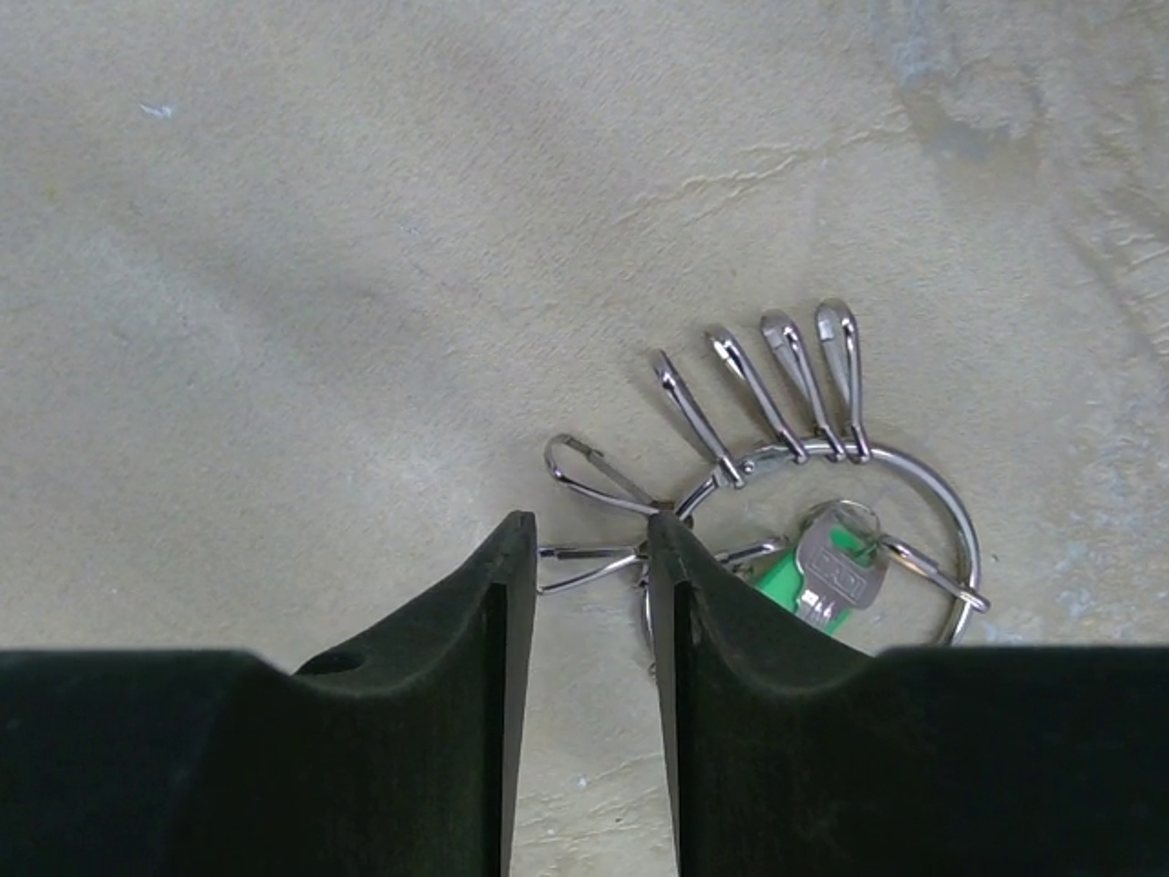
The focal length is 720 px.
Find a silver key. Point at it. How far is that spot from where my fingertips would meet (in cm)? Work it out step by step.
Where the fingertips would meet: pixel (591, 524), depth ≈ 15.0 cm
Silver key: pixel (842, 576), depth ≈ 17.7 cm
Forward = object depth - fingertip depth = 17.7 - 15.0 = 2.7 cm
Right of the fingertips ≈ 6.2 cm
Down from the fingertips ≈ 1.6 cm
Straight-line distance = √(forward² + right² + down²) = √(2.7² + 6.2² + 1.6²) = 6.9 cm
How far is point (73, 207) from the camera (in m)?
0.151
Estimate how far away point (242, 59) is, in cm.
14.3
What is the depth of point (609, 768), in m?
0.198
